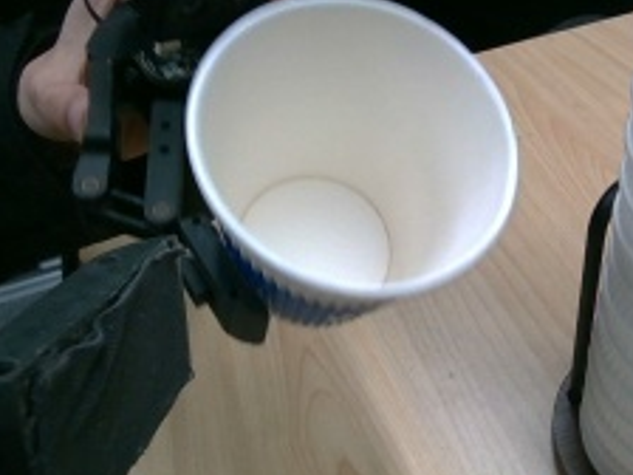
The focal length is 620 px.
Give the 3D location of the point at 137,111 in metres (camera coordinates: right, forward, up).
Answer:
(-0.061, 0.224, 0.044)

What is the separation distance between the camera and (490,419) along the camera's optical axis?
0.282 meters

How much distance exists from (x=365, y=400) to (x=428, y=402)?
0.031 metres

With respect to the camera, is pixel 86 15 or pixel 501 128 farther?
pixel 86 15

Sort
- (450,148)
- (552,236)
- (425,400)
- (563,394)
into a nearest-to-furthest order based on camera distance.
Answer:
1. (450,148)
2. (563,394)
3. (425,400)
4. (552,236)

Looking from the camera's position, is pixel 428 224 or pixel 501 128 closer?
pixel 501 128

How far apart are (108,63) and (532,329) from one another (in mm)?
235

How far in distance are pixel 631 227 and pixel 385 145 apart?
7.9cm

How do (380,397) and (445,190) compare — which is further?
(380,397)

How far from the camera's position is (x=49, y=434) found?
6.6 cm

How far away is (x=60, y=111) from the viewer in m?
0.247

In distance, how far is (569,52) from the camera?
20.83 inches

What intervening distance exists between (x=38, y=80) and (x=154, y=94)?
0.069 m

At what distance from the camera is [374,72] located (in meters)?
0.176

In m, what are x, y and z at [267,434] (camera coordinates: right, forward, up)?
(-0.022, 0.303, -0.094)

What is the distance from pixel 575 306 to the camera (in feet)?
1.045

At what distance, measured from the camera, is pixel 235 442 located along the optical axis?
0.303 m

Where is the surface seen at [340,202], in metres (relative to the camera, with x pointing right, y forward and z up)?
(0.009, 0.210, 0.012)

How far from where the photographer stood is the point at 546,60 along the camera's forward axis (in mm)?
524

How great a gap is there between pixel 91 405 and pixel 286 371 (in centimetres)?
26.1

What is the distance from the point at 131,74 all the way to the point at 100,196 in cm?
5.1

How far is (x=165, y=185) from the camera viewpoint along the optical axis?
199mm

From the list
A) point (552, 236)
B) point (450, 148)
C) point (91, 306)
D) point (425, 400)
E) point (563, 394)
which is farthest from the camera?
point (552, 236)
